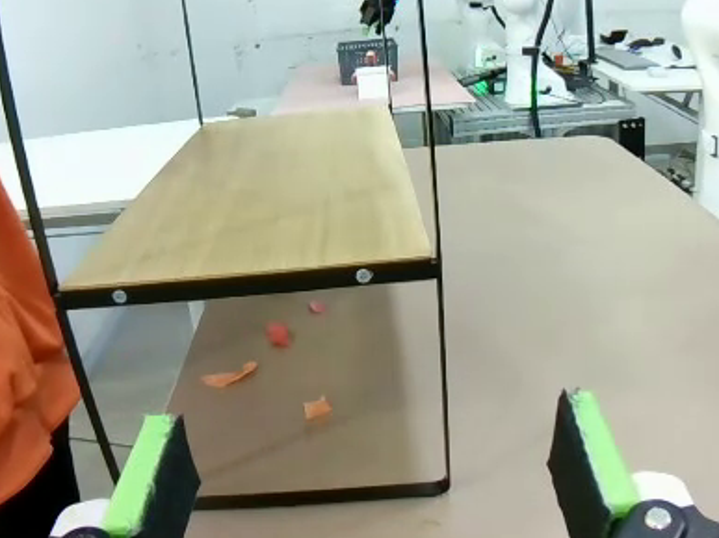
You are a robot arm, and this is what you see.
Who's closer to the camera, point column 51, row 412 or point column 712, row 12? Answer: point column 51, row 412
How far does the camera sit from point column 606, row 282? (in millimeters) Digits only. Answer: 634
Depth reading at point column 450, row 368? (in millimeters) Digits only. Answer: 529
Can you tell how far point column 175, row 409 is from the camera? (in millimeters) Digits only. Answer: 500
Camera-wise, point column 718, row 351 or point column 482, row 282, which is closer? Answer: point column 718, row 351
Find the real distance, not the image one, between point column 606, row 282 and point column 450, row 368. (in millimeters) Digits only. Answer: 210
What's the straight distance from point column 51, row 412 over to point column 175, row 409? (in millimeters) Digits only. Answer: 177
